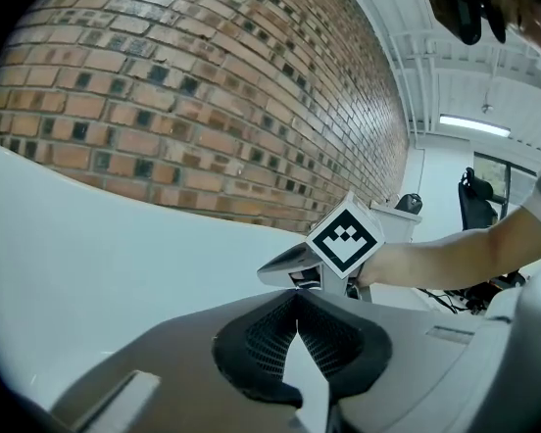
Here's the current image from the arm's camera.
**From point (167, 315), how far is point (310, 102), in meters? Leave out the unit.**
0.886

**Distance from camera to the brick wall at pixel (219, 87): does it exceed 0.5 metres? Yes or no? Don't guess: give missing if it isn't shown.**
No

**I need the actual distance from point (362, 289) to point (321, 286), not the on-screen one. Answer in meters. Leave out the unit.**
0.072

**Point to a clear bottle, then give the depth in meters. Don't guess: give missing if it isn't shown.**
missing

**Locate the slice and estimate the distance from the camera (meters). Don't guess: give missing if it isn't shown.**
missing

